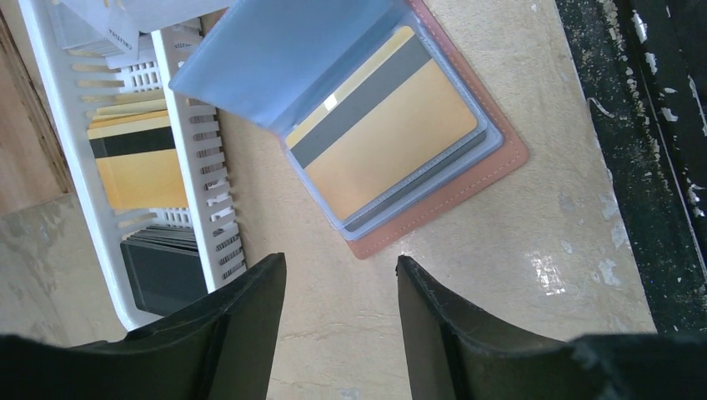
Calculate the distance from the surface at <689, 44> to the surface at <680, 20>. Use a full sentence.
Between the surface at <689, 44> and the surface at <680, 20>, the distance is 0.4 in.
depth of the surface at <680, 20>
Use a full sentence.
The z-distance from the camera to the surface at <680, 20> is 4.9 in.
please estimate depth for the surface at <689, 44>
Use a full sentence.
Seen from the camera, the surface at <689, 44> lies at a depth of 4.9 in.
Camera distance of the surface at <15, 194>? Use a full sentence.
The distance between the lens and the surface at <15, 194> is 12.9 in.
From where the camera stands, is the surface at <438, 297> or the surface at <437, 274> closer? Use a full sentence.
From the camera's viewpoint, the closer of the surface at <438, 297> and the surface at <437, 274> is the surface at <438, 297>.
